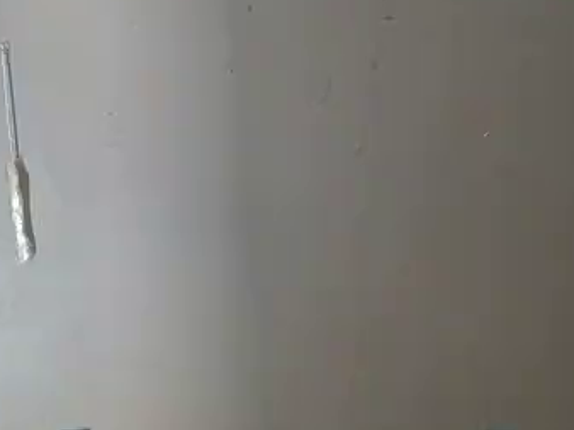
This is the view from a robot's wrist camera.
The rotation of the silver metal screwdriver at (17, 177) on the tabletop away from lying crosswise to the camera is 87 deg.
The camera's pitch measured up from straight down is 11 deg.
